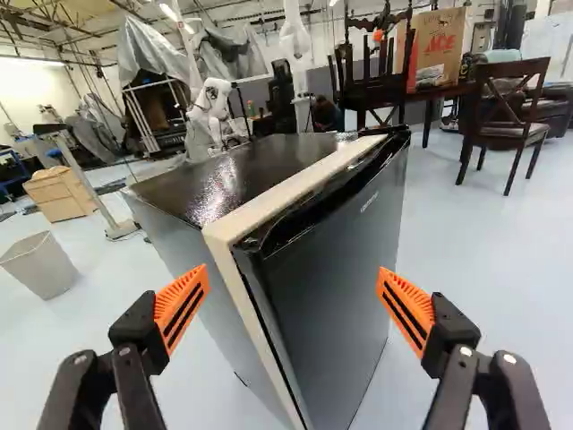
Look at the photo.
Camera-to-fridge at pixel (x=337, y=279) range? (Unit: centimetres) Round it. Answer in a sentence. The distance from the camera to the fridge at pixel (x=337, y=279) is 33 cm.
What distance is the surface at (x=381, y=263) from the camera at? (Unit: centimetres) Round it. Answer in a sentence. Judging by eye, the surface at (x=381, y=263) is 53 cm from the camera.
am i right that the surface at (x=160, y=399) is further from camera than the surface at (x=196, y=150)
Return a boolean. False
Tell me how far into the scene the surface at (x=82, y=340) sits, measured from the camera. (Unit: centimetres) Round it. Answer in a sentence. From where the picture was taken, the surface at (x=82, y=340) is about 113 cm away.
